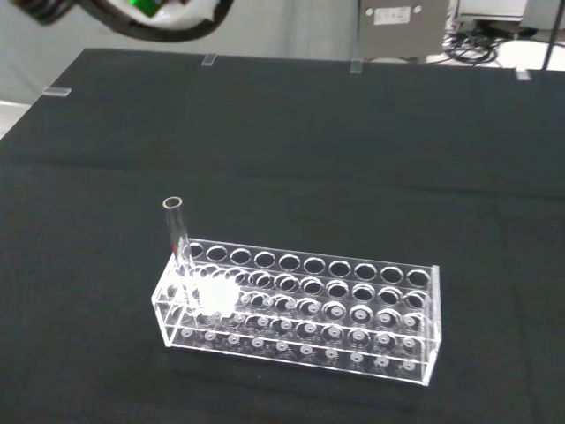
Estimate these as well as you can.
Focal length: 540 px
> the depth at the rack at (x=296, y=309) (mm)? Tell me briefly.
Maybe 515 millimeters.
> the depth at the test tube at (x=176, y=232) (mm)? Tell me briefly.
Maybe 468 millimeters.
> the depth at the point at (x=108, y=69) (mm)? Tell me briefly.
Maybe 937 millimeters.
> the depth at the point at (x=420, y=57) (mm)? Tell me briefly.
Maybe 2111 millimeters.
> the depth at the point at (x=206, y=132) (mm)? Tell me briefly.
Maybe 793 millimeters.
